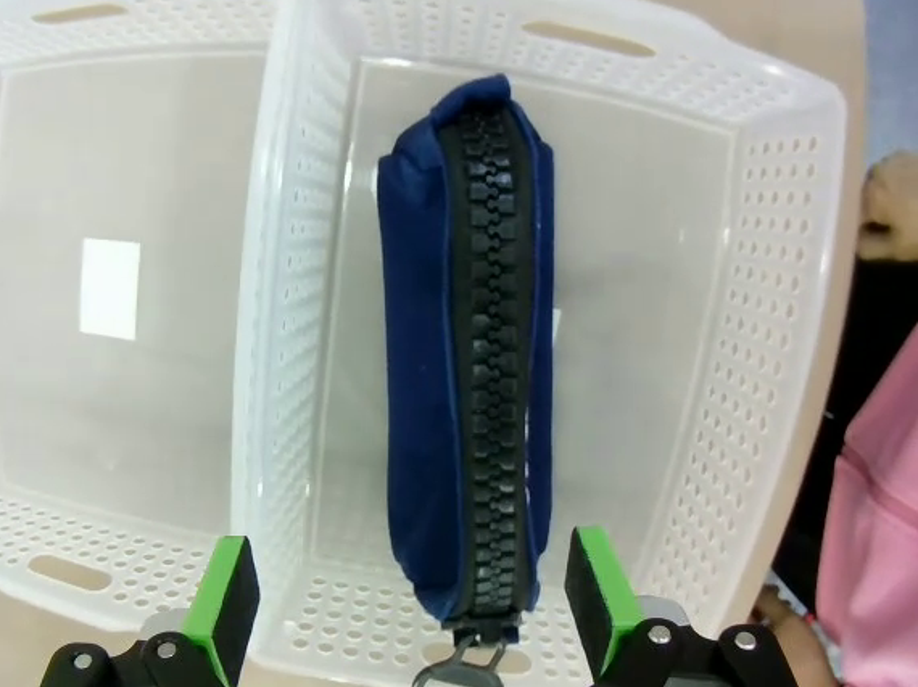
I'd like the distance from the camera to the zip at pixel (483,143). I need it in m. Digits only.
0.175
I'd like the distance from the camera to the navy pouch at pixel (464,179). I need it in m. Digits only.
0.172
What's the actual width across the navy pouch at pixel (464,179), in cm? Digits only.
7.2
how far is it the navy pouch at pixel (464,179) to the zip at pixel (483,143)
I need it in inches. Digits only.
0.6
